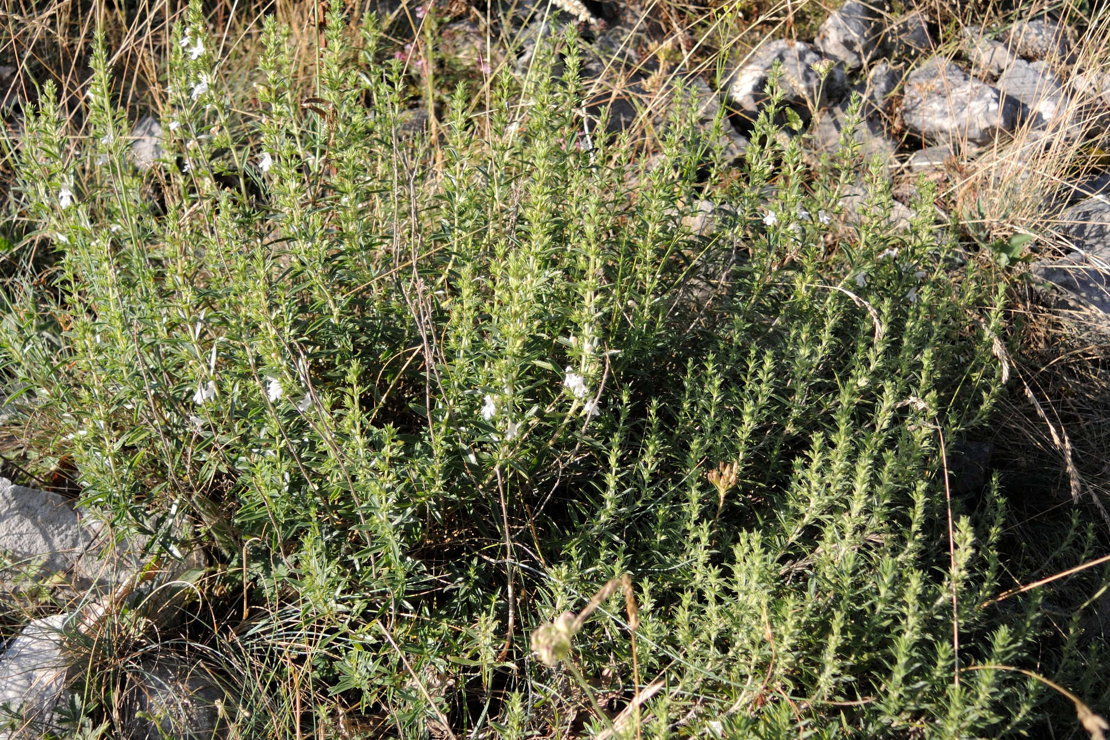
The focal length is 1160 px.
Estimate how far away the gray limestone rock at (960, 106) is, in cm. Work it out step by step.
Edge pixels: (911, 72), (1011, 131)
Actual span ≈ 17.7 cm
Apparent span = √((1011 − 911)² + (131 − 72)²) = 116 px
Depth = focal length × actual span ÷ apparent span = 1160 × 17.7 ÷ 116 = 177.0 cm
